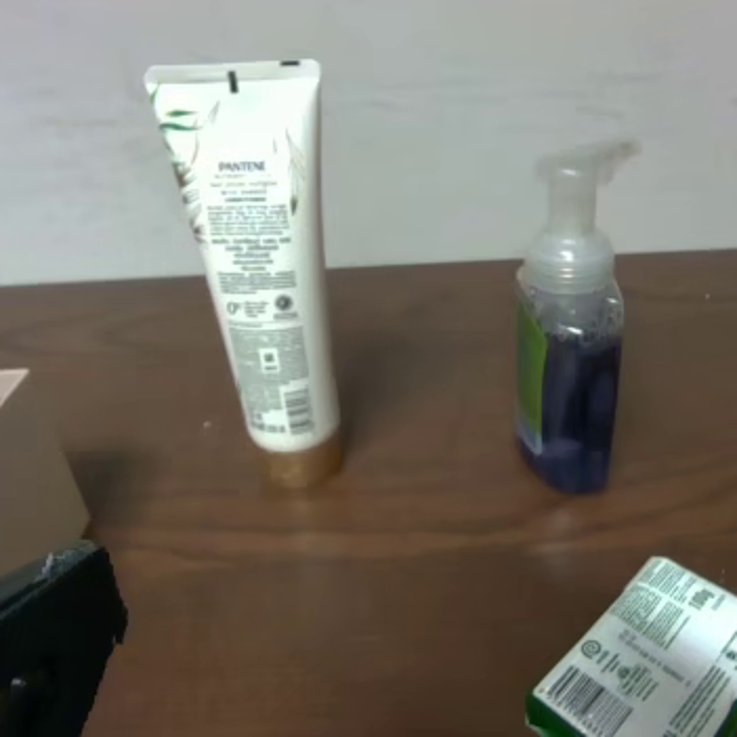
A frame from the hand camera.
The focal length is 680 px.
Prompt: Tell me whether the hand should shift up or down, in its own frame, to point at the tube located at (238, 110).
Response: The gripper should go up.

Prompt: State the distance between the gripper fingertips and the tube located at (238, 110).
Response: It's 24.8 cm.

